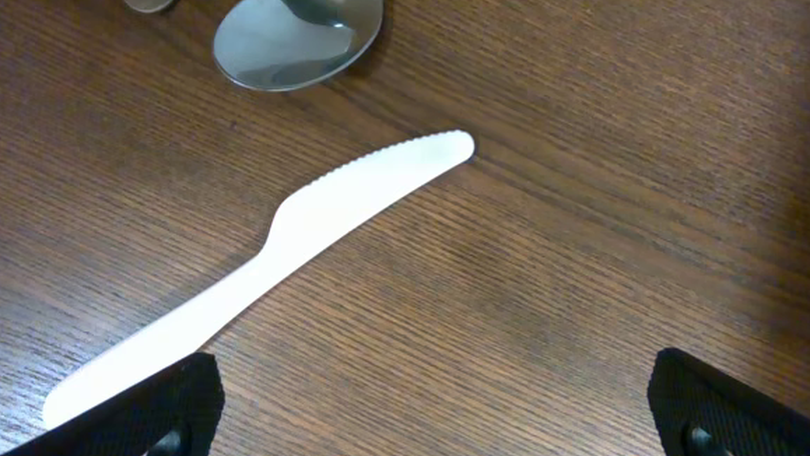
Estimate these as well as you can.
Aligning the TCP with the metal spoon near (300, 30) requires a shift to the left.
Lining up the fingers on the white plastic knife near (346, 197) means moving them 3.2 cm left and 0.7 cm up.
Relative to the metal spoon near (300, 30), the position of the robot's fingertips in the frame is lower.
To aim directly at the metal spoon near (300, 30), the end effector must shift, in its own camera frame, up.
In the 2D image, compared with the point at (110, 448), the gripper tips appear higher.
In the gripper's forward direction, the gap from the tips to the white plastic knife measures 7.6 cm.
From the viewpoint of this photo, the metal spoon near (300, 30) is 15.0 cm away.
